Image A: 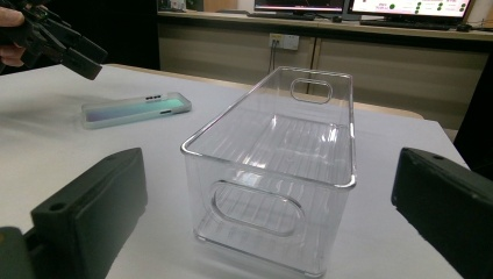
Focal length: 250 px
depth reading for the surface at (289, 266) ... 163 mm.
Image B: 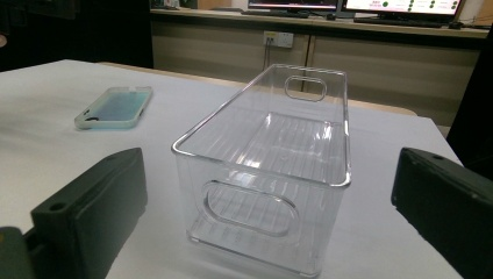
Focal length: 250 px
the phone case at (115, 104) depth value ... 387 mm.
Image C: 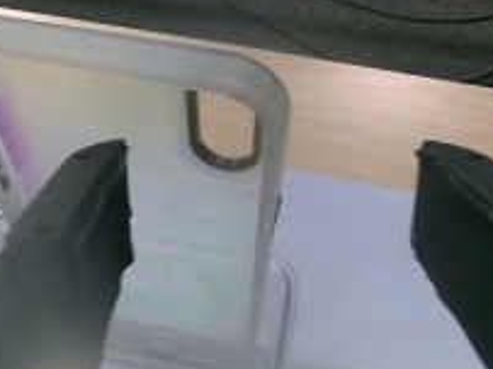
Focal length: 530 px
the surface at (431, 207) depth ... 97 mm.
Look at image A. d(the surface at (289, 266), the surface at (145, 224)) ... 110 mm.
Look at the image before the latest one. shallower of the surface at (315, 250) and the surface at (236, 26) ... The surface at (315, 250).
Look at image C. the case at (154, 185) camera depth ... 133 mm.
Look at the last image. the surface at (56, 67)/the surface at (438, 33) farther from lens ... The surface at (438, 33).
